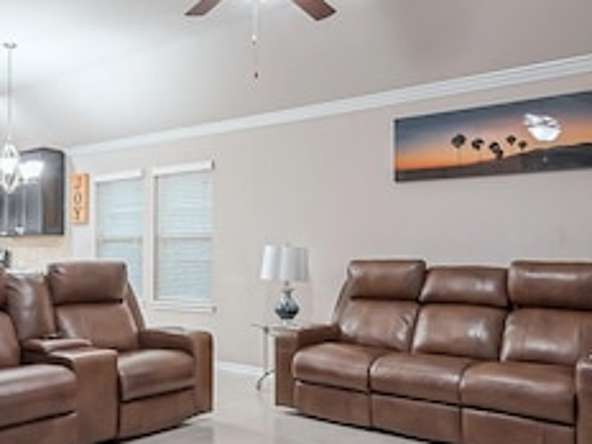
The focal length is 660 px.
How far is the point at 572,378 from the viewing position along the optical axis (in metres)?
3.65

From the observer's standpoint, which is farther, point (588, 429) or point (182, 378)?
point (182, 378)

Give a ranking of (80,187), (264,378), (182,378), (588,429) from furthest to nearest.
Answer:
(80,187) > (264,378) > (182,378) > (588,429)

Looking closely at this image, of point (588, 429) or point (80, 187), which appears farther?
point (80, 187)

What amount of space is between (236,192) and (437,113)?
7.19 feet

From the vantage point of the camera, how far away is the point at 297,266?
5.47m

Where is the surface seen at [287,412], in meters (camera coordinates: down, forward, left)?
(1.39, 4.75, 0.09)

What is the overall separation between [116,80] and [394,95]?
2.88 metres

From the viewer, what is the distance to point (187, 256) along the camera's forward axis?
709 centimetres

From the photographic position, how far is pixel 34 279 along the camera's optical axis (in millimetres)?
4205

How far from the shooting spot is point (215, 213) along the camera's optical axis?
675 cm

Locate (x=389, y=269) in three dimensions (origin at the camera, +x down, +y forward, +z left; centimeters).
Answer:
(37, 502, -67)

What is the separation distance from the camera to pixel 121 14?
5.14 meters

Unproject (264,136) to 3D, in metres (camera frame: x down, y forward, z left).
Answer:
(-0.81, 6.39, 0.34)

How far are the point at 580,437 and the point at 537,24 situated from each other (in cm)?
261

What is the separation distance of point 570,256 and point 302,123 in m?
2.57

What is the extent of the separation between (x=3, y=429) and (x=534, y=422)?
9.20 ft

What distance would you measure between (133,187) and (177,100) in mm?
1528

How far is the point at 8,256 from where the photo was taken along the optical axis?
9.14m

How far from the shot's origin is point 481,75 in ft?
16.7

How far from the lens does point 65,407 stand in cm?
344

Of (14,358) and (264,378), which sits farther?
(264,378)

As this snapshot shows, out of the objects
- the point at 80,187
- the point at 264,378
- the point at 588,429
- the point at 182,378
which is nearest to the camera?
the point at 588,429
